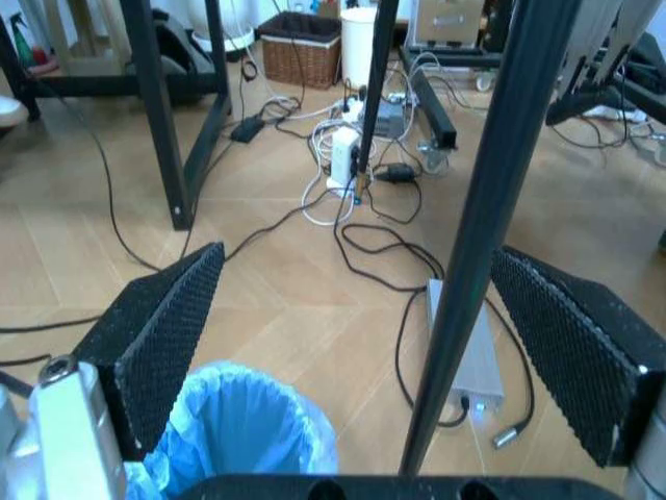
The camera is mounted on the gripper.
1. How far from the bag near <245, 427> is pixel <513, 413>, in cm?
I'd say 55.1 cm.
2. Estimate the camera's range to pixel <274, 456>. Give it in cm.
Depth: 49.4 cm.
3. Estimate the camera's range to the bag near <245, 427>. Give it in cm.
Somewhere near 49.6 cm.
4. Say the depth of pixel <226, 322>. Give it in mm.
Roughly 838 mm.
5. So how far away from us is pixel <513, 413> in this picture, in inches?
Estimated at 27.5 in.
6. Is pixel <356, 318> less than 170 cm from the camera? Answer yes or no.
yes
